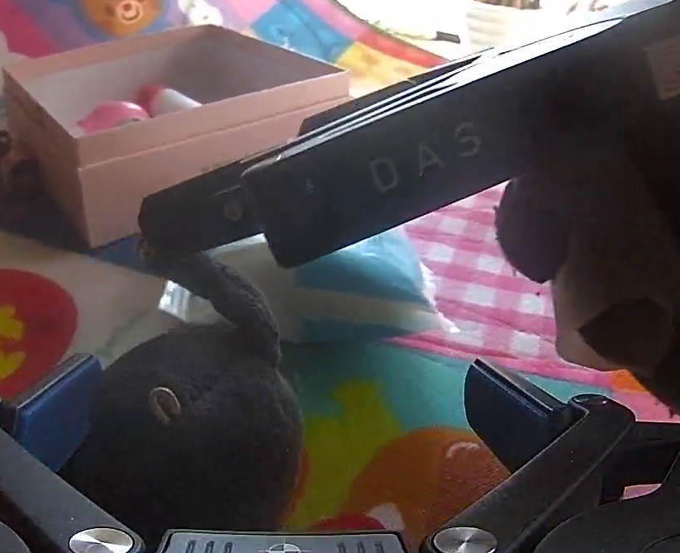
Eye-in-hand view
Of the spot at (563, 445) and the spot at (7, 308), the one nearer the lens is the spot at (563, 445).
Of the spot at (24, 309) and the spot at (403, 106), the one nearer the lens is the spot at (403, 106).
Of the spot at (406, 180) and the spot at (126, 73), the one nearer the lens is the spot at (406, 180).
